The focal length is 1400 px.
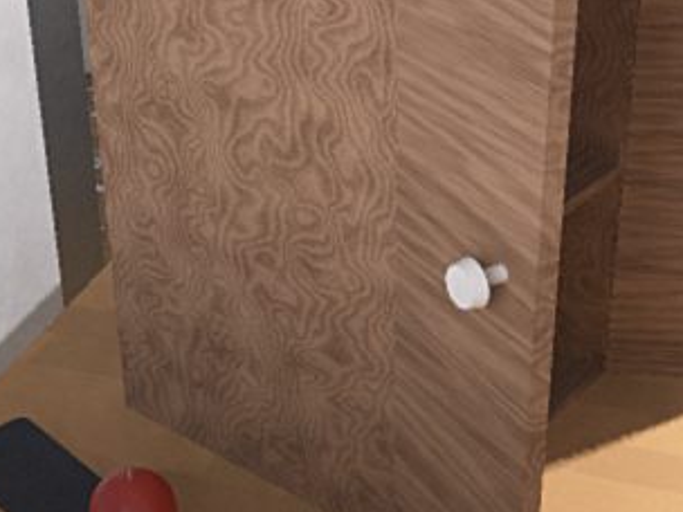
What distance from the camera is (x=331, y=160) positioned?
86.4 centimetres

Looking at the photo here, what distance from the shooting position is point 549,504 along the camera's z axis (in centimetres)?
101.8

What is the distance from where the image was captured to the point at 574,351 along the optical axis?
1.162 m

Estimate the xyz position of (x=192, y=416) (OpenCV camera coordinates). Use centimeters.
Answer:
(-11.4, 12.2, 107.1)

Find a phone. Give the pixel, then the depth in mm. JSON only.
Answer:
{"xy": [30, 479], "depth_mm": 1034}

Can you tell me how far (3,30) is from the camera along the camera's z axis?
5.228ft

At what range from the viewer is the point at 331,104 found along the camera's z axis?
0.845 meters

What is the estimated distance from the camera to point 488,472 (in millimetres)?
822

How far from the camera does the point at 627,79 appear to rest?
1023 millimetres

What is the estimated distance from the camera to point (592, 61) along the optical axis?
40.80 inches
